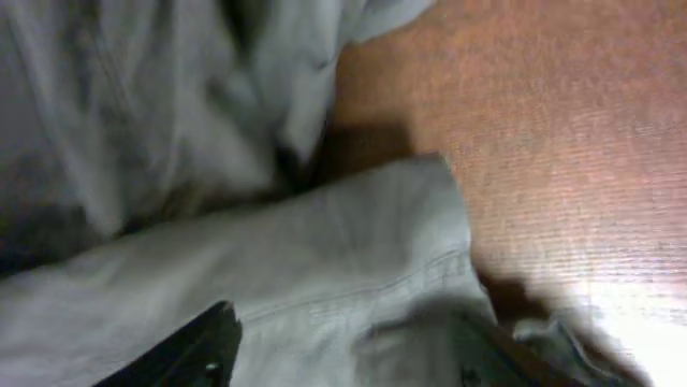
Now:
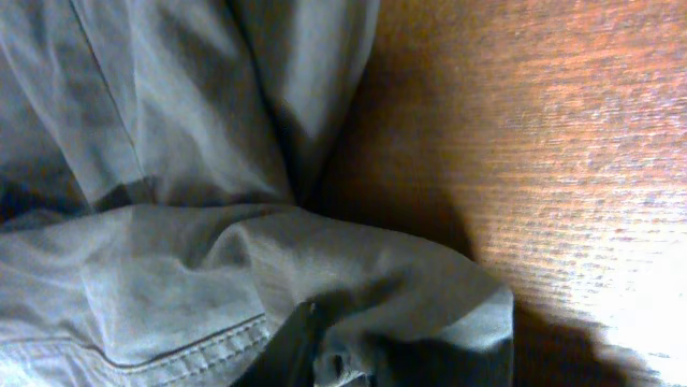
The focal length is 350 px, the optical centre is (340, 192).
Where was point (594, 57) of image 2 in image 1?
[477, 114]
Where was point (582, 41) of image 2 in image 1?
[469, 104]
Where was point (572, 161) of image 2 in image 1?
[476, 178]
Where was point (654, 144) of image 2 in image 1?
[518, 164]
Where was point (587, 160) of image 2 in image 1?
[484, 177]
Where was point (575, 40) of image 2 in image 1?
[465, 104]
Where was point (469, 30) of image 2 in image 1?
[401, 98]
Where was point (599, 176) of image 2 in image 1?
[492, 186]
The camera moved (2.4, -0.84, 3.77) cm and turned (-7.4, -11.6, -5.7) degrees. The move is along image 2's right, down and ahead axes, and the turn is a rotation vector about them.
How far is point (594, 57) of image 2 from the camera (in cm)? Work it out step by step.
Same point in image 1: (477, 114)
Lens distortion: small
With the camera's turn undone = (477, 114) rotated by (7.4, 11.6, 5.7) degrees = (586, 73)
Parallax in y = 73 - 57 = 16 px
Pixels from centre = 73 - 192 = -119 px
Depth = (focal length * move down - pixels from centre * move ahead) / parallax = (350 * (-0.84) - (-119) * 3.77) / 16 = (-294 - (-448.63)) / 16 = 154.63 / 16 = 9.7 cm
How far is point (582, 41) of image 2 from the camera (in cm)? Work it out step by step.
Same point in image 1: (469, 104)
Lens distortion: small
With the camera's turn undone = (469, 104) rotated by (7.4, 11.6, 5.7) degrees = (578, 61)
Parallax in y = 61 - 41 = 20 px
Pixels from centre = 61 - 192 = -131 px
Depth = (focal length * move down - pixels from centre * move ahead) / parallax = (350 * (-0.84) - (-131) * 3.77) / 20 = (-294 - (-493.87)) / 20 = 199.87 / 20 = 10.0 cm
